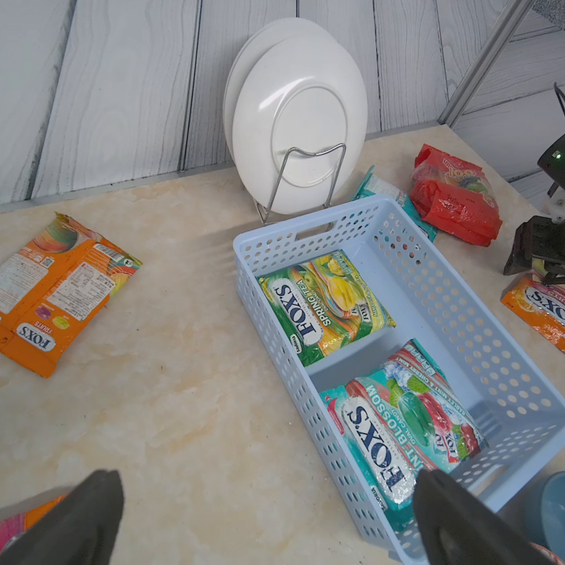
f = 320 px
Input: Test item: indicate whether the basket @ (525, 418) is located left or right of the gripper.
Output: My answer: right.
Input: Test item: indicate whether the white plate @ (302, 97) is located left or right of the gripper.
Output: Pretty sure it's right.
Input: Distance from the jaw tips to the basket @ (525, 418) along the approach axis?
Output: 8 in from the fingertips.
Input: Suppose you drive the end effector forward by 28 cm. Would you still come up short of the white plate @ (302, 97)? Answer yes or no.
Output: yes
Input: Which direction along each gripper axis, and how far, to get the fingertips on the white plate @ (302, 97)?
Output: Move the gripper 2 in right, 5 in up and 14 in forward.
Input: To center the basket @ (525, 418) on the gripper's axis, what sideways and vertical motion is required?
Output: To center the basket @ (525, 418) on the tool axis, the gripper moves 12 in right and 8 in down.
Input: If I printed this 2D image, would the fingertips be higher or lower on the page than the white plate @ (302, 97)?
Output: The fingertips are lower in the 2D image.
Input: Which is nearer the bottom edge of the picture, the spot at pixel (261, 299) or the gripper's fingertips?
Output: The gripper's fingertips are nearer the bottom of the picture than the spot at pixel (261, 299).
